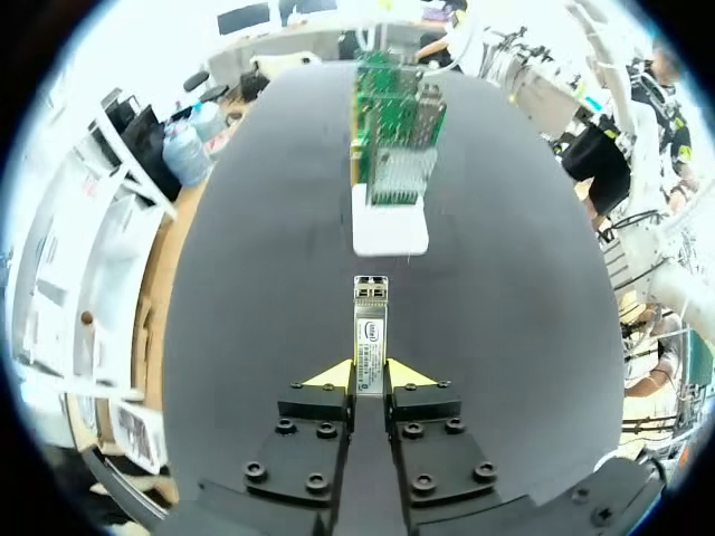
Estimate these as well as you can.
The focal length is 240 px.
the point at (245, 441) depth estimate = 16 cm
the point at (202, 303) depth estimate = 21 cm
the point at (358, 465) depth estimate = 16 cm
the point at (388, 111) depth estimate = 13 cm
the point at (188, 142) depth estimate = 98 cm
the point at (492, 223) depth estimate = 27 cm
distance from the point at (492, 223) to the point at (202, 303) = 36 cm
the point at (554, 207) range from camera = 30 cm
